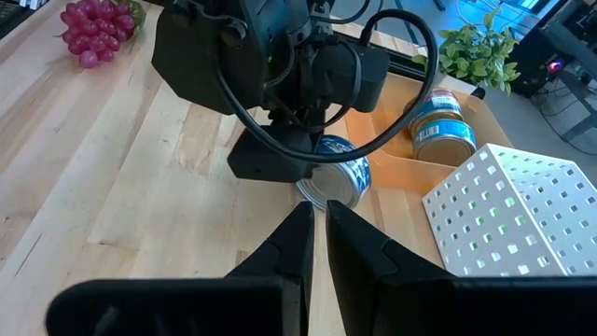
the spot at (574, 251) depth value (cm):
35.5
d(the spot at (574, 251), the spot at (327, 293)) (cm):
30.2
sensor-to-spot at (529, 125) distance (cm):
267.9
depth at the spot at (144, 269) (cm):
26.3
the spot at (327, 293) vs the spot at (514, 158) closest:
spot at (327, 293)
